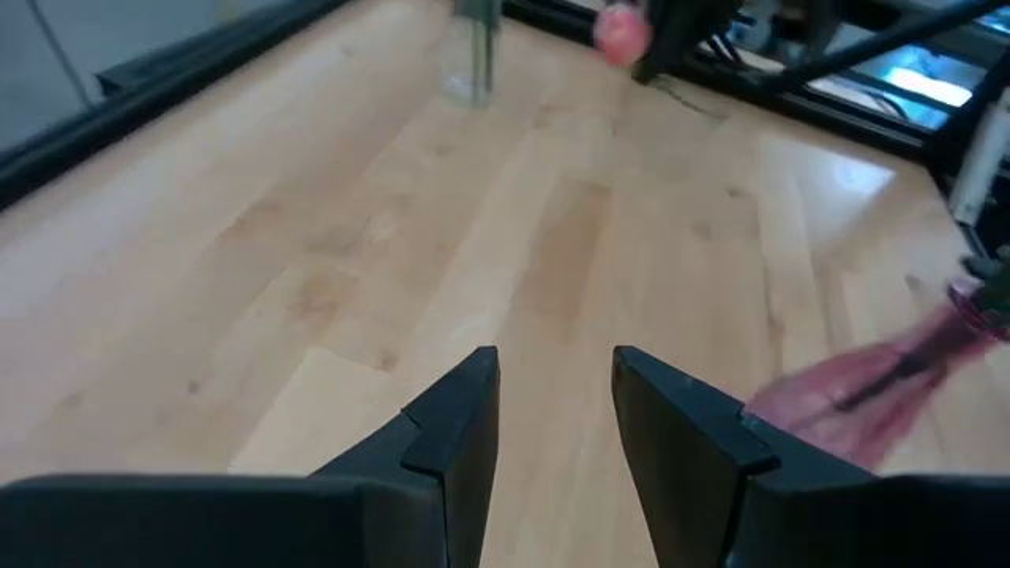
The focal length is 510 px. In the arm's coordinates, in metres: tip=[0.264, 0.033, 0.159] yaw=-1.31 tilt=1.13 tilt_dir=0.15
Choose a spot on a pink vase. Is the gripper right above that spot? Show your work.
Pink vase: at (846, 404)
Going straight down, the gripper lands: below the image
Offset right in the image ≈ 0.190 m
Offset up in the image ≈ 0.076 m
Image right, in the arm's axes = (cos(yaw), sin(yaw)) = (cos(-1.31), sin(-1.31)) = (0.258, -0.966)
Image up, in the arm's axes = (-sin(yaw), cos(yaw)) = (0.966, 0.258)
Move = offset right × image right + offset up × image up = 0.190 × (0.258, -0.966) + 0.076 × (0.966, 0.258) = (0.122, -0.164) m
New position = tip + move = (0.264, 0.033) + (0.122, -0.164) = (0.386, -0.131) m
Distance to move = √(0.122² + (-0.164)²) = 0.204 m
Lined up (within 0.02 m)? 0.204 ≥ 0.02, so no
